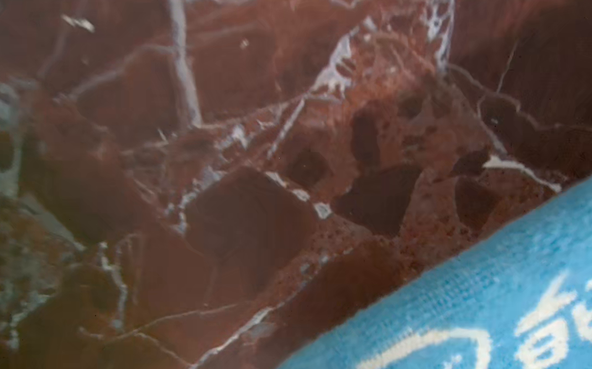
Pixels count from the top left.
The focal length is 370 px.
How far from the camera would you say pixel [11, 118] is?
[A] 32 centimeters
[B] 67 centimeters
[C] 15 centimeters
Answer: C
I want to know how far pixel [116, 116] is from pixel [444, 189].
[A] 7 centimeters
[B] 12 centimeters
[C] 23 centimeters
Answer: B
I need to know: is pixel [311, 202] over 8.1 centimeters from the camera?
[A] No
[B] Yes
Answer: B
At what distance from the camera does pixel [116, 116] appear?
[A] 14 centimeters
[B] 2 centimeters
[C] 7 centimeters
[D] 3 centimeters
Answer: A
